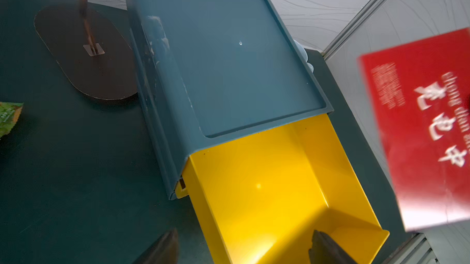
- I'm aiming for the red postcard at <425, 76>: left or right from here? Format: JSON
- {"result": "right"}
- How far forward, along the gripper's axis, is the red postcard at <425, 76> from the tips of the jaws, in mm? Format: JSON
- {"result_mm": 89}
